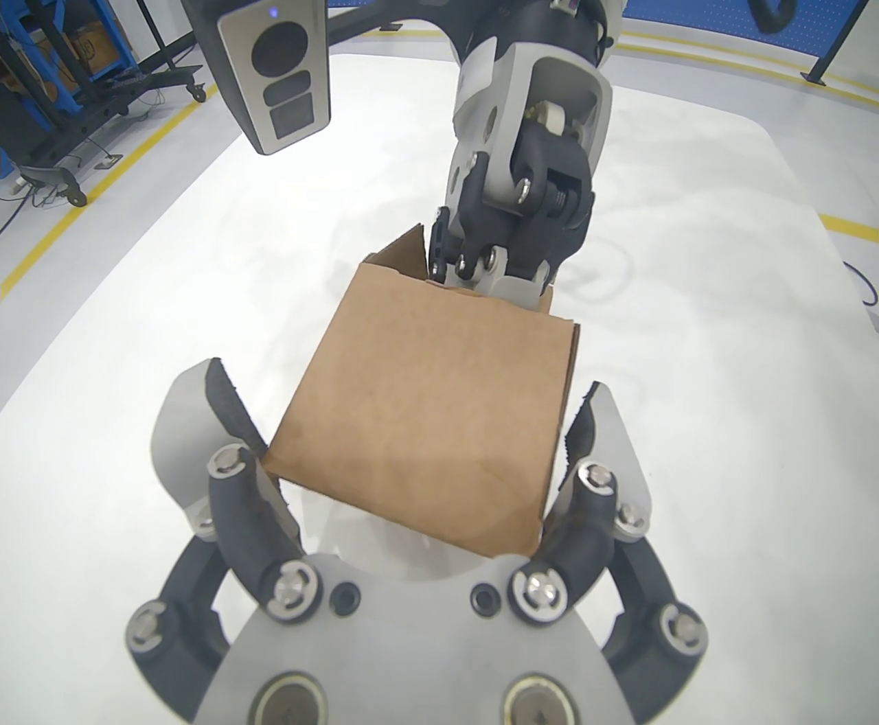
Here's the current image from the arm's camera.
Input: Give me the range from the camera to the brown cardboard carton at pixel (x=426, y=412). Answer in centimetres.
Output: The depth is 10.0 centimetres.
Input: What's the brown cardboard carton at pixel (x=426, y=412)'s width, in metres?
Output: My estimate is 0.083 metres.
